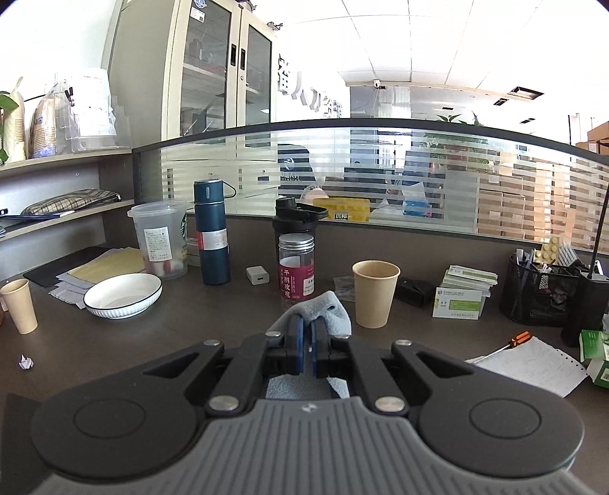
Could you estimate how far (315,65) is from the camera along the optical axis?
116.65 inches

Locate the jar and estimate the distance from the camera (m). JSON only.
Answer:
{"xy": [296, 270], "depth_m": 0.477}

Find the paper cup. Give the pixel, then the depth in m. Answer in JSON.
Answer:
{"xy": [375, 293], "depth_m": 0.423}

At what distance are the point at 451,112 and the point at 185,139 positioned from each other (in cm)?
492.9

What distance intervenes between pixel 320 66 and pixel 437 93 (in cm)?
232.0

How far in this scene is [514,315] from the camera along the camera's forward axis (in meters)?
0.42

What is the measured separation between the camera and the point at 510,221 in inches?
18.53

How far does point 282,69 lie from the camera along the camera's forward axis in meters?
2.16

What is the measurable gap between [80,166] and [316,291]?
1030mm

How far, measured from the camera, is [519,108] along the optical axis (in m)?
3.56

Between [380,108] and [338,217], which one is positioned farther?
[380,108]

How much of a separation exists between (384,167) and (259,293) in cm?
36.5

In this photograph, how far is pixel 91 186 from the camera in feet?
2.89

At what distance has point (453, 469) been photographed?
36 millimetres

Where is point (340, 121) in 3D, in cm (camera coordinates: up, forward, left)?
(27.8, 54.9, -7.1)

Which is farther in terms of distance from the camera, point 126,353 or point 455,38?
point 455,38

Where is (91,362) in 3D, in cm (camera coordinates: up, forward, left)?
(-16.7, 32.0, 33.1)

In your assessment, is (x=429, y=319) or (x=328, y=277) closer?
(x=429, y=319)

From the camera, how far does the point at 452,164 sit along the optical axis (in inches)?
19.36
